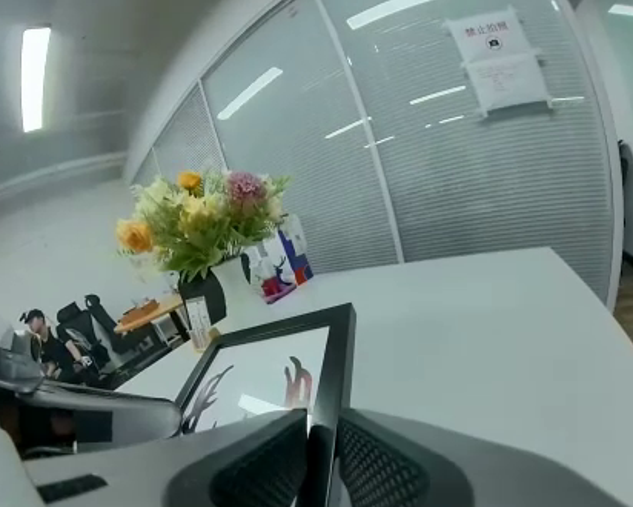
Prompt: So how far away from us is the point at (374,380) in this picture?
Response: 10.7 inches

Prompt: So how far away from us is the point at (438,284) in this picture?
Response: 19.8 inches

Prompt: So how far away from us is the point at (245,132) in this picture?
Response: 60.6 inches

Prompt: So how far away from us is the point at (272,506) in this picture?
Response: 2.3 inches

